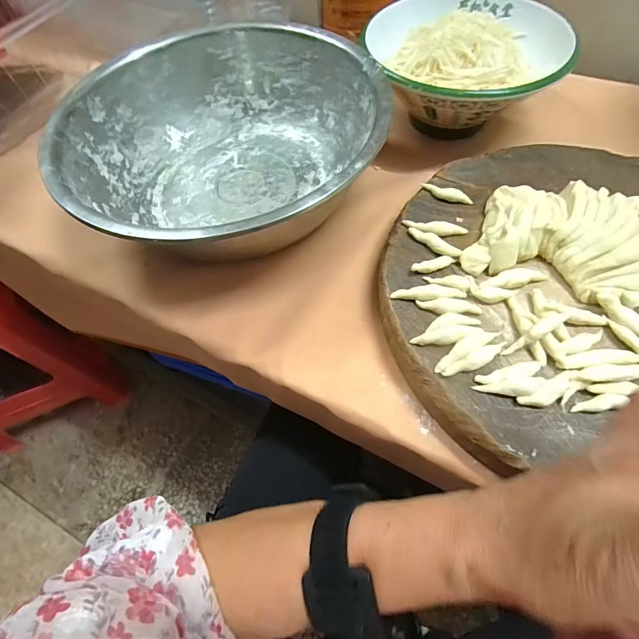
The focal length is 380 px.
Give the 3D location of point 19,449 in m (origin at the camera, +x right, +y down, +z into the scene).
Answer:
(-0.821, 0.356, 1.027)

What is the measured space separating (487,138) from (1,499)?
1.401 metres

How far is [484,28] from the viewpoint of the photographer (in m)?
0.415

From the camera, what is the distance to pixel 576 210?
0.324 metres

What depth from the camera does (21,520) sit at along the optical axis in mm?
981

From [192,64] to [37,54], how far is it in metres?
0.276

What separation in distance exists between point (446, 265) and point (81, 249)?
1.291 feet

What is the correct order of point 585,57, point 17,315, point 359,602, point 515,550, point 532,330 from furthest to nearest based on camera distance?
point 17,315
point 585,57
point 532,330
point 359,602
point 515,550

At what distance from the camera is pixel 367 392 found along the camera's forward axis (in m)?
0.328

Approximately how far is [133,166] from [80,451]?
3.032ft

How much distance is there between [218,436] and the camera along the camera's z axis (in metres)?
0.999

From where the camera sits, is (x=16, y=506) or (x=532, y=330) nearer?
(x=532, y=330)

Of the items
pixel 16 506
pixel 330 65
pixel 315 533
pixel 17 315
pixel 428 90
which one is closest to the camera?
pixel 315 533

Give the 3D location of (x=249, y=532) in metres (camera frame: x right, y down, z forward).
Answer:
(-0.039, 0.117, 0.207)

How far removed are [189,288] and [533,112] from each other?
1.660 feet

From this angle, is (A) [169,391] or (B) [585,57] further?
(A) [169,391]

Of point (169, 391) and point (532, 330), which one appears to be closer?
point (532, 330)

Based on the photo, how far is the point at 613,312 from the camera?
0.966ft

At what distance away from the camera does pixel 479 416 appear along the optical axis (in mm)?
273

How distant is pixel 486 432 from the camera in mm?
268

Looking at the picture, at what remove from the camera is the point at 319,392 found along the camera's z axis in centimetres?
33.2

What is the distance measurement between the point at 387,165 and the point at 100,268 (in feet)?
1.201

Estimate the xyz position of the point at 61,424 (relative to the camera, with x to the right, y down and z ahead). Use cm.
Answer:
(-72.3, 29.6, 105.1)
